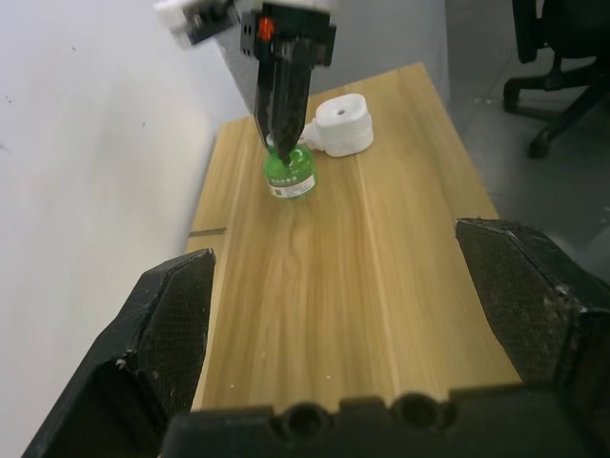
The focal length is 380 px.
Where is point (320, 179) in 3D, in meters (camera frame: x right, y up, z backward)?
(0.018, 0.053, -0.404)

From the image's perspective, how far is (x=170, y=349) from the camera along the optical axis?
0.232 ft

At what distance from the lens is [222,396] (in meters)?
0.280

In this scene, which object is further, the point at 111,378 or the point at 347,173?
the point at 347,173

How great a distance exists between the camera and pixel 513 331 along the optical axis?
0.076 m

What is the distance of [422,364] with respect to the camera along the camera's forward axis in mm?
254

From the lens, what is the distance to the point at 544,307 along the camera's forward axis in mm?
66

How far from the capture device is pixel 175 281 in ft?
0.258

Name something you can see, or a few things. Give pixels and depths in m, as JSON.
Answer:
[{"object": "office chair", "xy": [578, 29], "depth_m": 0.927}, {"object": "bottle", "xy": [291, 175], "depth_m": 0.363}]

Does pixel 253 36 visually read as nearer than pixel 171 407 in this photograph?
No

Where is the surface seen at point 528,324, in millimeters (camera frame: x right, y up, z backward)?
(43, -18, -71)

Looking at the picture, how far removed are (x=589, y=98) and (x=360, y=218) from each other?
1.095m

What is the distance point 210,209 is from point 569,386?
403 mm

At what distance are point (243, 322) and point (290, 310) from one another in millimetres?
41

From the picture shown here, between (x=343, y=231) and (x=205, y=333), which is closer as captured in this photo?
(x=205, y=333)

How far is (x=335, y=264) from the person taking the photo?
32.9cm

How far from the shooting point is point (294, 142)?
13.20 inches
